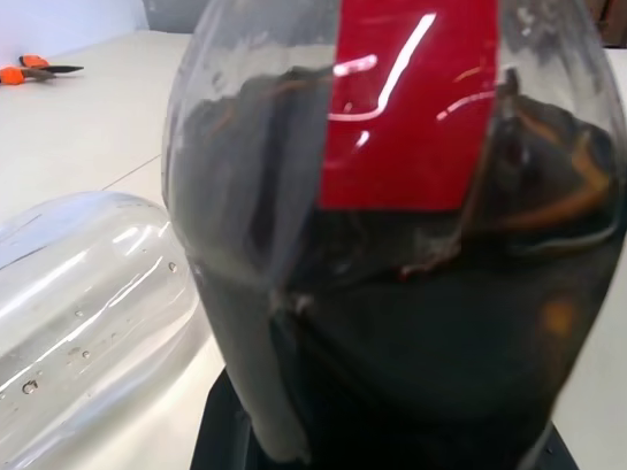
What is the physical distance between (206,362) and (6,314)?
0.218ft

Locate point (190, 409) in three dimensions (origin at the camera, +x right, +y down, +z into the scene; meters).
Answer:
(-0.042, 0.059, 0.151)

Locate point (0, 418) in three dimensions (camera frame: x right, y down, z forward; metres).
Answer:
(-0.094, 0.056, 0.133)

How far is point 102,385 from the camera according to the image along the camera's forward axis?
14.5 cm

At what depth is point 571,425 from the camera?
0.140m

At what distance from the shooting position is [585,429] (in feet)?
0.454

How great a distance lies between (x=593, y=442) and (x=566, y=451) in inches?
3.35

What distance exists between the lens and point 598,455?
0.131m

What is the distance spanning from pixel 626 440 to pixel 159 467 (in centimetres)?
14.3

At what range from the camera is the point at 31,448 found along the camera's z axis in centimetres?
13.5

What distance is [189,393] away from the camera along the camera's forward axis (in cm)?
15.6

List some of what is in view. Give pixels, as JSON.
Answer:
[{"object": "wine glass", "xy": [62, 316]}, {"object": "dark brown drink", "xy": [406, 362]}, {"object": "red label", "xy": [406, 98]}]

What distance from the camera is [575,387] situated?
0.494 ft

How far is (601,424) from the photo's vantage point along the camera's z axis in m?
0.139

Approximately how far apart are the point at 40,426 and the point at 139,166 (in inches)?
7.82
